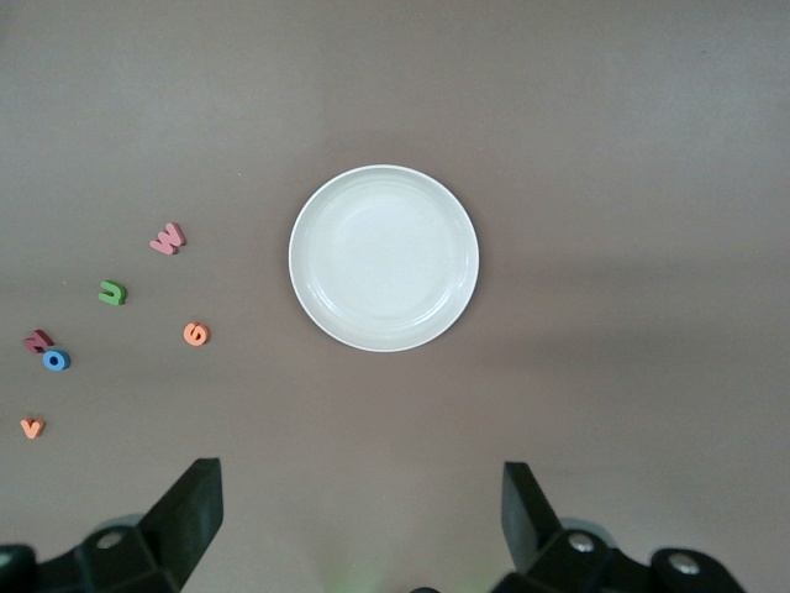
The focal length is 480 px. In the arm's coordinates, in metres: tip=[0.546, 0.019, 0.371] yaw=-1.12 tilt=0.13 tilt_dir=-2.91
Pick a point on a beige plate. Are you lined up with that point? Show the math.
Beige plate: at (384, 258)
Where the gripper would land: (394, 272)
Offset right in the image ≈ -0.010 m
Offset up in the image ≈ 0.015 m
Image right, in the arm's axes = (cos(yaw), sin(yaw)) = (cos(-1.12), sin(-1.12)) = (0.436, -0.900)
Image up, in the arm's axes = (-sin(yaw), cos(yaw)) = (0.900, 0.436)
Move = offset right × image right + offset up × image up = -0.010 × (0.436, -0.900) + 0.015 × (0.900, 0.436) = (0.009, 0.016) m
Goal = tip + move = (0.546, 0.019) + (0.009, 0.016) = (0.555, 0.035) m
Distance to move = √(0.009² + 0.016²) = 0.018 m
Lined up (within 0.02 m)? 0.018 < 0.02, so yes
